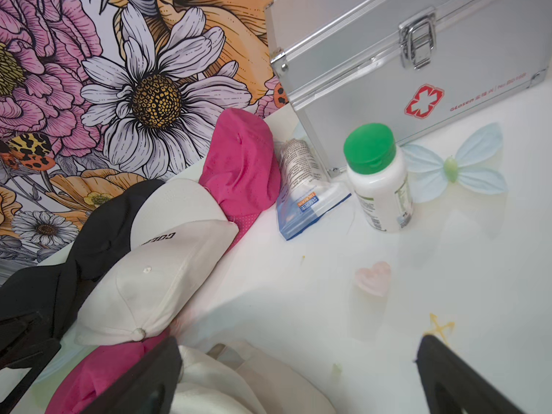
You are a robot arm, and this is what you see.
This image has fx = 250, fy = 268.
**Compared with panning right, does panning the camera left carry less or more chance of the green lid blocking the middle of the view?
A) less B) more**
A)

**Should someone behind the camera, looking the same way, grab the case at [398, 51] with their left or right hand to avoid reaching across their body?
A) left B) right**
B)

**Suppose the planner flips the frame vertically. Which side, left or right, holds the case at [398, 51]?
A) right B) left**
A)

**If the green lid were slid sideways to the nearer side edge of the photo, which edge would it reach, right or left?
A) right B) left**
A)

